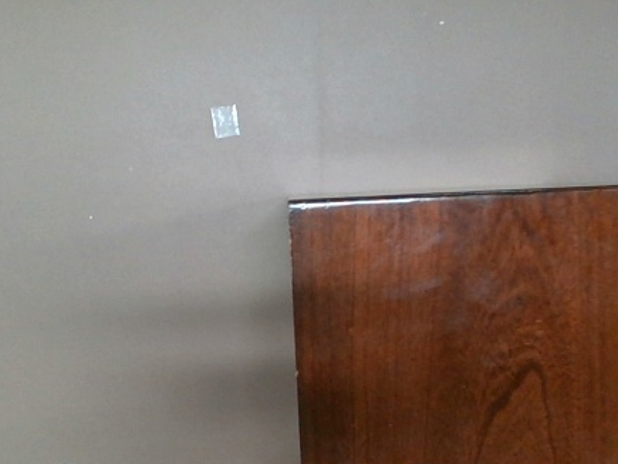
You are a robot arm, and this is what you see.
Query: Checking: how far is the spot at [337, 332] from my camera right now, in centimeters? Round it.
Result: Somewhere near 36 centimeters.
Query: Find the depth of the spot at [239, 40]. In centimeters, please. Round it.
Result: Approximately 54 centimeters.
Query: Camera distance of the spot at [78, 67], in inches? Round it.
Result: The camera is 21 inches from the spot at [78, 67].
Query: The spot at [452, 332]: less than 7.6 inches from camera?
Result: Nope.
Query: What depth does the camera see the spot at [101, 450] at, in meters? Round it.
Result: Its depth is about 0.57 meters.
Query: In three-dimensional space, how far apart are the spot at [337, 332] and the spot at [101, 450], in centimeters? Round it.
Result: Best guess: 36 centimeters.
